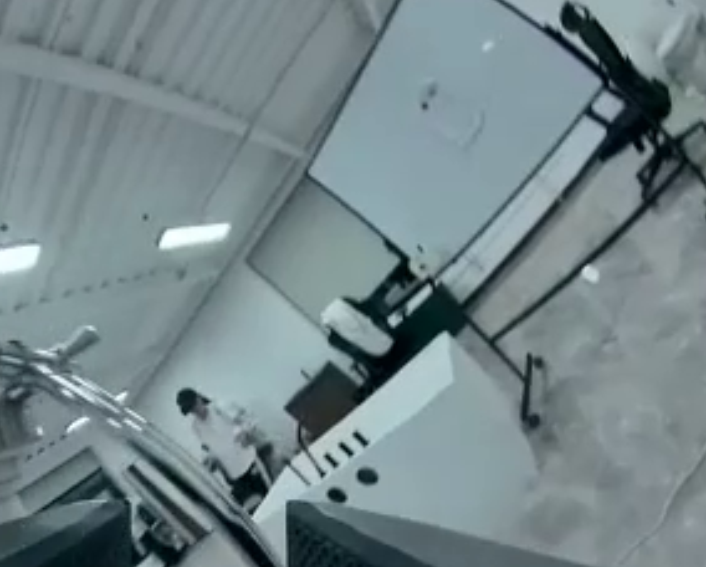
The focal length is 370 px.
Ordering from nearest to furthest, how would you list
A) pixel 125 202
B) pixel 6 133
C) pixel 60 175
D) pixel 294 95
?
1. pixel 6 133
2. pixel 60 175
3. pixel 125 202
4. pixel 294 95

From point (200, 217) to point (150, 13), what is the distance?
7.076 ft

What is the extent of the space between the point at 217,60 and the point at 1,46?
1556mm

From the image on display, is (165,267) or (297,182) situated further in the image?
(297,182)

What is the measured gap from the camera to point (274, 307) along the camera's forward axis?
4.675 metres

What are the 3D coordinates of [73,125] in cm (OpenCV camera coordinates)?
(-147.2, -94.7, 162.2)

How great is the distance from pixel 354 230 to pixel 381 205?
8.563 ft

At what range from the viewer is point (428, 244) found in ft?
6.282

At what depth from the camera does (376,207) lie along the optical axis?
1932mm

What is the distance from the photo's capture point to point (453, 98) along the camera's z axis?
1.625m

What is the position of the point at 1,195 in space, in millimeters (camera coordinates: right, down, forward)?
(-1833, -545, 1410)

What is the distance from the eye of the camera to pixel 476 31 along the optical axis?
58.45 inches

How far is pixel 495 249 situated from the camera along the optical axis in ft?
13.324

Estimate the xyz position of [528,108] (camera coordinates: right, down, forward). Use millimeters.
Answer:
(750, -700, 1553)

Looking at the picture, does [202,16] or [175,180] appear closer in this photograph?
[202,16]

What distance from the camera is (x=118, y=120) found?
6.259ft

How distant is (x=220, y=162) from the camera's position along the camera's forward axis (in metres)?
3.246

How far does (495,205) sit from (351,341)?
5.533ft

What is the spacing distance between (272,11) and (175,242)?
200.3cm

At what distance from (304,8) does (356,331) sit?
2.644 meters

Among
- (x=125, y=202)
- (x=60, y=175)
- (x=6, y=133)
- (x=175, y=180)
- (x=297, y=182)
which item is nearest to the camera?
(x=6, y=133)

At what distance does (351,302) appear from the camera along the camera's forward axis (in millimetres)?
3205

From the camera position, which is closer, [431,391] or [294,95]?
[431,391]
